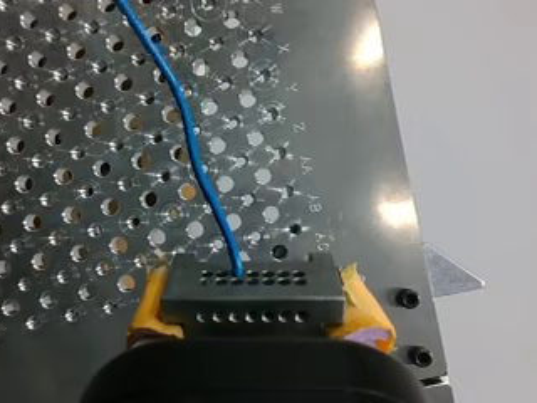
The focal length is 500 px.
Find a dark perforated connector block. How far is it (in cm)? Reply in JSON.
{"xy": [279, 301], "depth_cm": 10.8}
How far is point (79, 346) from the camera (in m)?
0.26
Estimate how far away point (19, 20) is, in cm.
25.6
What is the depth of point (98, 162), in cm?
25.7
